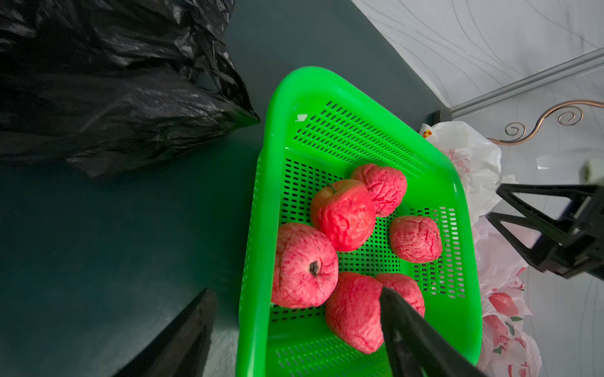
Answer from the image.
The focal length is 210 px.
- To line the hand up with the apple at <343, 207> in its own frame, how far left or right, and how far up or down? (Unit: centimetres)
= right 4, then down 3
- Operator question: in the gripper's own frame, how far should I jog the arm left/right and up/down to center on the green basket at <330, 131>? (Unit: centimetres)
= right 4, then up 3
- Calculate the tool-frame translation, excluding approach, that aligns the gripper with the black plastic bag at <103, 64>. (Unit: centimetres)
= left 13, then up 9
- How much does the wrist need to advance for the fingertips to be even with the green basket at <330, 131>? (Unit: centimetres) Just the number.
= 18
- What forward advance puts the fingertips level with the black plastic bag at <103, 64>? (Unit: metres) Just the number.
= 0.09
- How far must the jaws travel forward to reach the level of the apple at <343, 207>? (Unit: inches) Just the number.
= 5
